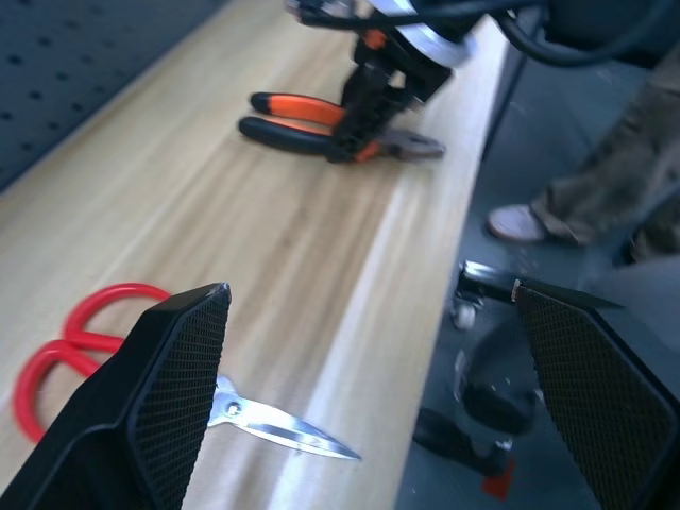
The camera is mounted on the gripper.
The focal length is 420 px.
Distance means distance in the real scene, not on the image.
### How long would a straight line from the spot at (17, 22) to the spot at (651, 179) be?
around 1.059 m

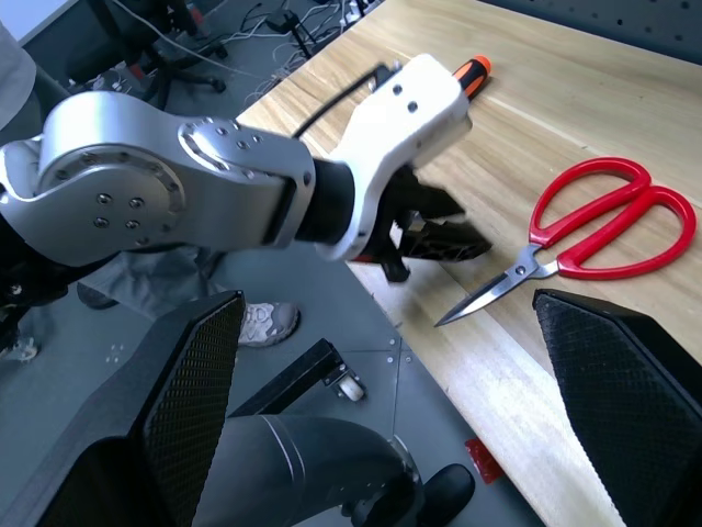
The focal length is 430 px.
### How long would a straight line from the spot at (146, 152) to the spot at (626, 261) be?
around 0.267 m

